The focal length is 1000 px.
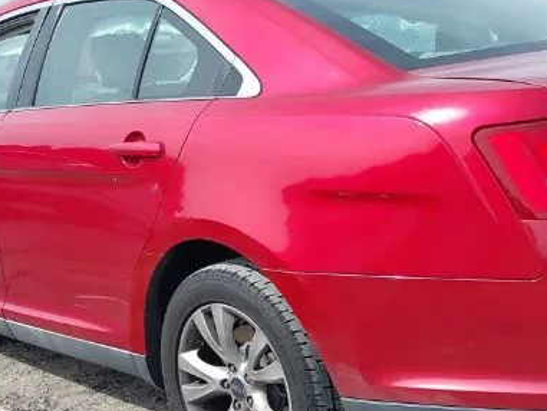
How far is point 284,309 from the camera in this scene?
2675mm

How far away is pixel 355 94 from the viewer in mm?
2562

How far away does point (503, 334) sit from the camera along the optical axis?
2270 millimetres

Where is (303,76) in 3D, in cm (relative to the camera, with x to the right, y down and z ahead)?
(8, -35, 274)

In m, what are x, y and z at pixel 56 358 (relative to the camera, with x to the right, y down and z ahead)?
(-0.97, 0.69, 4.53)

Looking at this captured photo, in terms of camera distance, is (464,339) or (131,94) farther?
(131,94)

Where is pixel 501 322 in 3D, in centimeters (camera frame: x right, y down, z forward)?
(52, 27, 227)

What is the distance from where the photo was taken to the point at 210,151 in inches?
112

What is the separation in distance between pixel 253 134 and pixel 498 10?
1.01 metres

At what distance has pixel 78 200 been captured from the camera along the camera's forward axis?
3.36m

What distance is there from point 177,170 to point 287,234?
50 centimetres

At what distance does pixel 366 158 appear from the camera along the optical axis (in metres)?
2.43

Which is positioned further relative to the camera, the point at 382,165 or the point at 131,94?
the point at 131,94

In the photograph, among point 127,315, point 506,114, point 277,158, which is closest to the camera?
point 506,114

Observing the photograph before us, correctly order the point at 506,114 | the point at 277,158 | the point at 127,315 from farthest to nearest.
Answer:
1. the point at 127,315
2. the point at 277,158
3. the point at 506,114

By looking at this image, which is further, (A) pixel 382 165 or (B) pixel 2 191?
(B) pixel 2 191

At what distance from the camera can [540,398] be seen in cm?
225

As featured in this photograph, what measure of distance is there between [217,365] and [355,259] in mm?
732

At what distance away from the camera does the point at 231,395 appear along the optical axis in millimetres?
2925

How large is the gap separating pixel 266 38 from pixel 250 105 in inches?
8.5

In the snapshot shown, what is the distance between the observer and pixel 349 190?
247 centimetres

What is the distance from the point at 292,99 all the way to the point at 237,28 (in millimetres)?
397

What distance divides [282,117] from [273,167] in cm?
14
